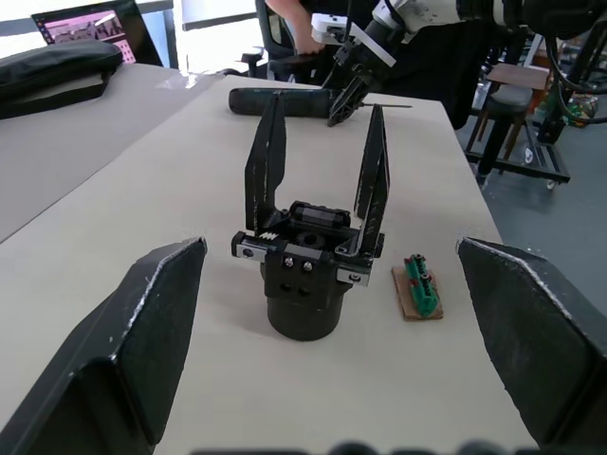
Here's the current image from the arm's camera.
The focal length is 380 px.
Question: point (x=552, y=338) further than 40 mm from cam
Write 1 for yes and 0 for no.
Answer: 1

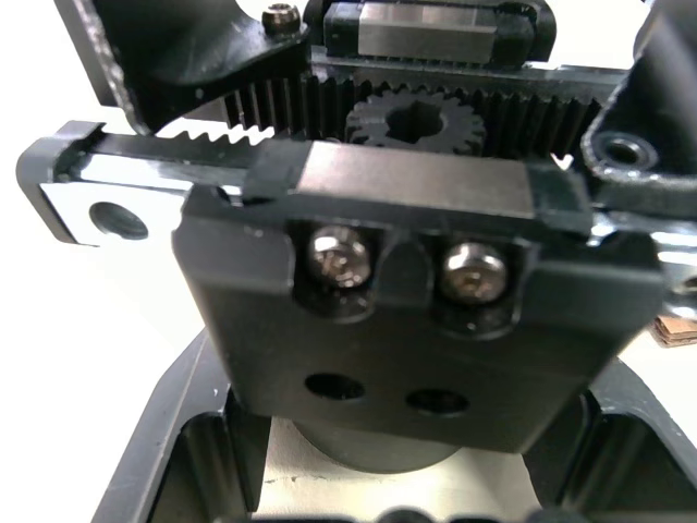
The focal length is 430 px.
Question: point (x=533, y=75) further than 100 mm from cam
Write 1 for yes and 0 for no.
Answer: 0

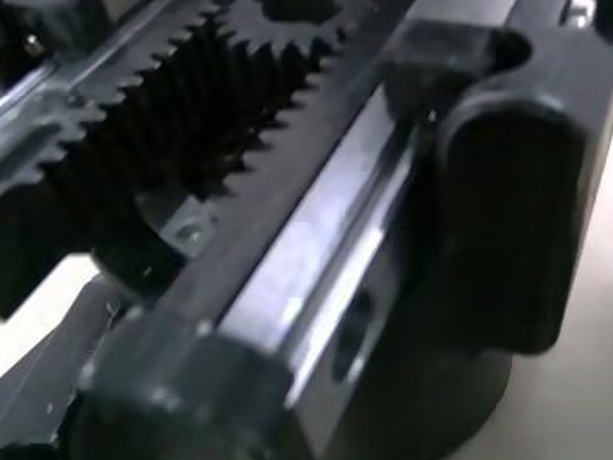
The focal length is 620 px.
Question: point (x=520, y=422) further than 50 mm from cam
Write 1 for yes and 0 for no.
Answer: 1

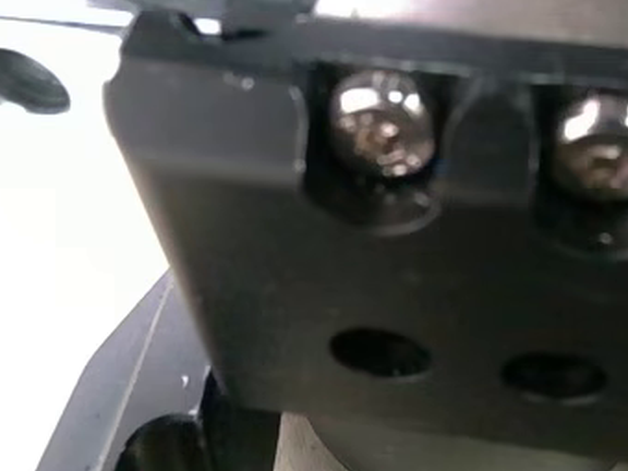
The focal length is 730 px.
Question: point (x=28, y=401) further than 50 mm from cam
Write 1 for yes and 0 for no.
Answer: 1

